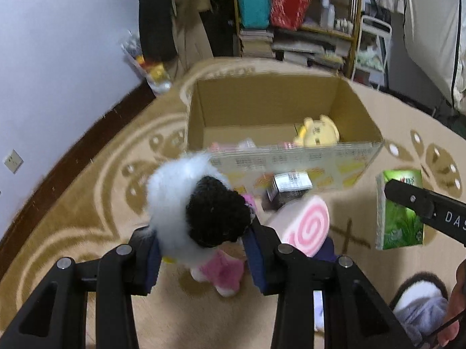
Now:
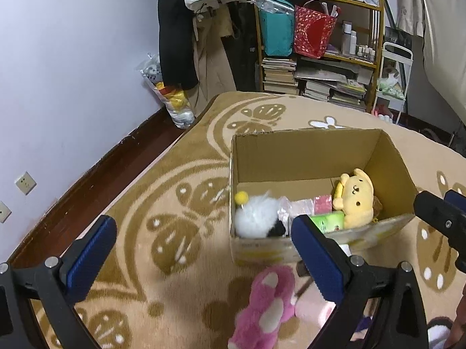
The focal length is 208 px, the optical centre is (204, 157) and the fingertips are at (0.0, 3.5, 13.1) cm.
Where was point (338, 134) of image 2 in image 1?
[297, 79]
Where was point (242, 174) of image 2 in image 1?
[206, 118]
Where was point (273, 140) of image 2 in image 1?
[232, 85]
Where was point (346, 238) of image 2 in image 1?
[301, 163]
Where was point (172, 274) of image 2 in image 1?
[144, 214]
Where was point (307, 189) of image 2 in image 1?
[272, 135]
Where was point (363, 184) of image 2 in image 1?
[325, 127]
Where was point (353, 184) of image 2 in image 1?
[315, 126]
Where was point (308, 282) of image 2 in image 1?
[272, 216]
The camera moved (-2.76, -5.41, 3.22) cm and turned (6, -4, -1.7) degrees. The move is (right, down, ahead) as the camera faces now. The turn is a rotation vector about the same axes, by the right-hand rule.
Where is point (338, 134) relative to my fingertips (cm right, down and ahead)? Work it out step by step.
Same point in image 1: (297, 79)
Lens distortion: too large to triangulate
Estimated depth ≈ 24.8 cm
Right of the camera ≈ 19.0 cm
Down from the camera ≈ -3.2 cm
Offset = (right, down, depth) − fingertips = (19.0, -3.2, 24.8) − (0.0, 3.5, 13.1) = (19.0, -6.7, 11.7) cm
Is that point where the fingertips would close? no
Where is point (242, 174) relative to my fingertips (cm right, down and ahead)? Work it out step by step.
Same point in image 1: (206, 118)
Lens distortion: small
Corrected for the turn = (206, 118) rotated by (-6, 4, 1.7) degrees = (221, 140)
Disparity in y = 140 − 174 = -34 px
Pixels from centre = 140 − 157 = -17 px
Depth = (focal length × move down − pixels from centre × move ahead) / disparity = (208 × (-5.41) − (-17) × 3.22) / (-34) = (-1125.28 − (-54.74)) / (-34) = -1070.54 / (-34) = 31.5 cm
Right of the camera = (x − centre x) × depth / focal length = (242 − 204) × 31.5 / 208 = 5.8 cm
Down from the camera = (y − centre y) × depth / focal length = (174 − 157) × 31.5 / 208 = 2.6 cm
Offset = (right, down, depth) − fingertips = (5.8, 2.6, 31.5) − (0.0, 3.5, 13.1) = (5.8, -0.9, 18.4) cm
Is that point where the fingertips would close? no
